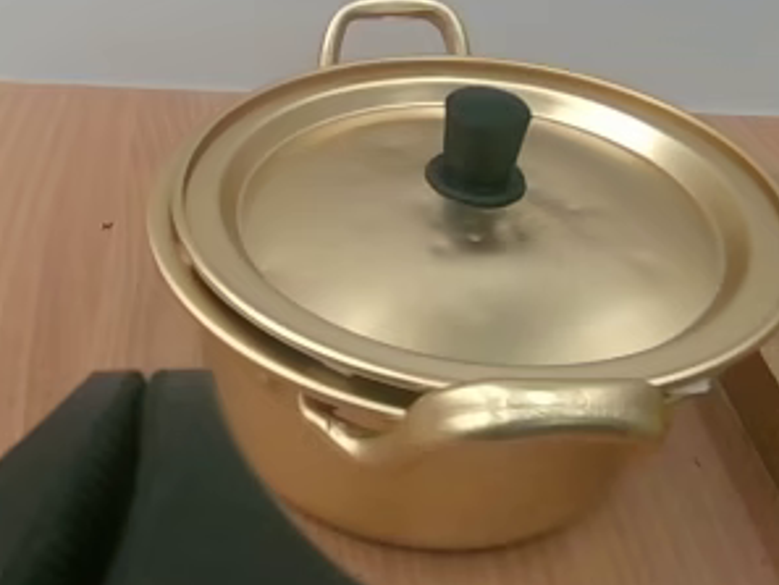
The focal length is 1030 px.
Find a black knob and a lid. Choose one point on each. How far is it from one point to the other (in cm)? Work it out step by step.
Black knob: pixel (473, 171), depth ≈ 27.8 cm
Lid: pixel (439, 219), depth ≈ 27.5 cm
Difference in the image plane ≈ 1.6 cm
Depth difference = 27.8 − 27.5 = 0.3 cm
Total distance = √(difference in the image plane² + depth difference²) = √(1.6² + 0.3²) = 1.6 cm
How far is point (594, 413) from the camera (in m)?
0.197
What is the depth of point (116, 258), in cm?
38.2
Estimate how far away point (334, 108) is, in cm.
33.8
